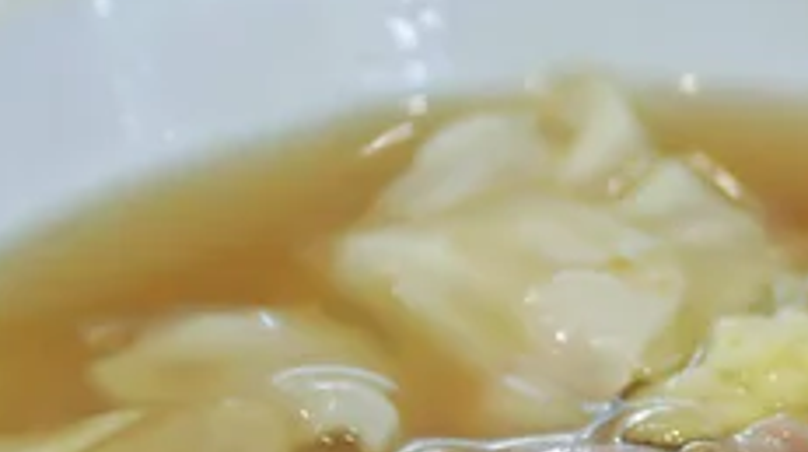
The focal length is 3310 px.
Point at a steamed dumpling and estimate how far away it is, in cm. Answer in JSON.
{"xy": [557, 257], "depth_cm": 35.3}
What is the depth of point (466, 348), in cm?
33.9
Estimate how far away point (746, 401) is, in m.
0.325
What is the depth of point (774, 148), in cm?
37.6
